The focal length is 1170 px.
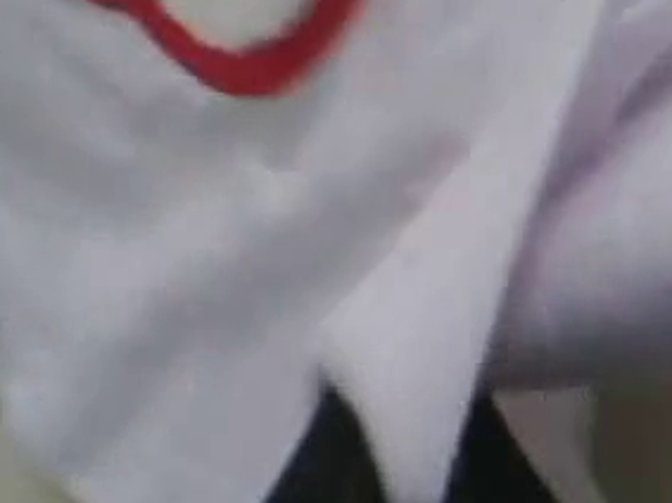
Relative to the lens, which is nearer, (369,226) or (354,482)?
(354,482)

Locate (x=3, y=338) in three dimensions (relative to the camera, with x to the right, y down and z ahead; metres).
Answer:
(-0.108, 0.028, 0.391)

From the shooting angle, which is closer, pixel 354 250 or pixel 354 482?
pixel 354 482

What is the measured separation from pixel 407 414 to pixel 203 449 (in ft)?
0.791

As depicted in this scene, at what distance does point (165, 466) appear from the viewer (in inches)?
13.99

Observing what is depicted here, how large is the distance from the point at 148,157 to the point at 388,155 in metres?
0.080

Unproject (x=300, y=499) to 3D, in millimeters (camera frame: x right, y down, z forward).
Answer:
(-3, 19, 94)

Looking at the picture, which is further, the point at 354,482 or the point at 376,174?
the point at 376,174

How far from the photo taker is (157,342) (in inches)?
13.40

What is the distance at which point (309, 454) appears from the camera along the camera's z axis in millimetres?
101

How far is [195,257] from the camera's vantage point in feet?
1.043

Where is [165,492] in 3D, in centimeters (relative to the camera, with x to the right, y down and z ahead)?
(-5.1, 7.1, 35.9)

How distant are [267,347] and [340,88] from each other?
8.0 centimetres

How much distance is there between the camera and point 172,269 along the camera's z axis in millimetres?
326

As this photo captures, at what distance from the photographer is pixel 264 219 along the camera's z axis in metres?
0.294

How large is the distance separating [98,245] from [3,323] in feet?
0.208

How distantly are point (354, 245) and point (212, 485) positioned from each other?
0.102m

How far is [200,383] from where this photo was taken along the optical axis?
1.093 ft

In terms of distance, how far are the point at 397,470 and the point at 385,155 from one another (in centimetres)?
16.4

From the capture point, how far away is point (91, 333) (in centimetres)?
35.9

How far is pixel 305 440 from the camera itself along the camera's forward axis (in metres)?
0.105
